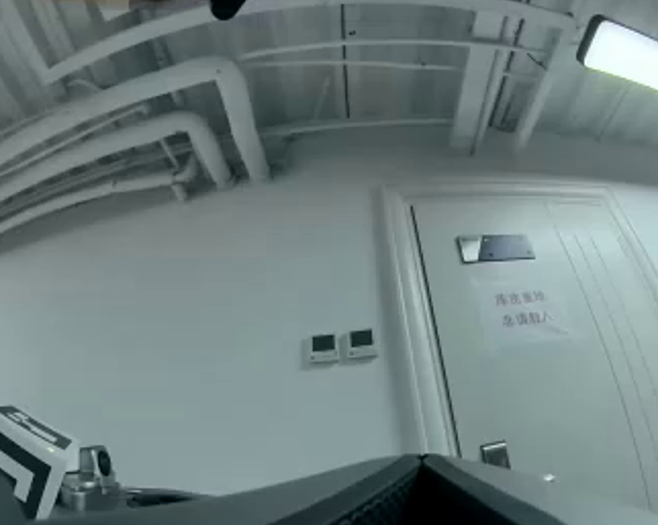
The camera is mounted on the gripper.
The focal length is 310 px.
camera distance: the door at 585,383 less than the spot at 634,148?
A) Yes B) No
A
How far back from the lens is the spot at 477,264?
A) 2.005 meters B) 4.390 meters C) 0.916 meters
C
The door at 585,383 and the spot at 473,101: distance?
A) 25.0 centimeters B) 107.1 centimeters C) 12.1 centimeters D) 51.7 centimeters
B
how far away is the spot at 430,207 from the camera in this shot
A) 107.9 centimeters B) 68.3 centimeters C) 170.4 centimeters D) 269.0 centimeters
A
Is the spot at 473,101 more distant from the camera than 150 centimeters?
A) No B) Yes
A
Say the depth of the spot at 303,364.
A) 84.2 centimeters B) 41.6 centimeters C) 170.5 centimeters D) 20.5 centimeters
A
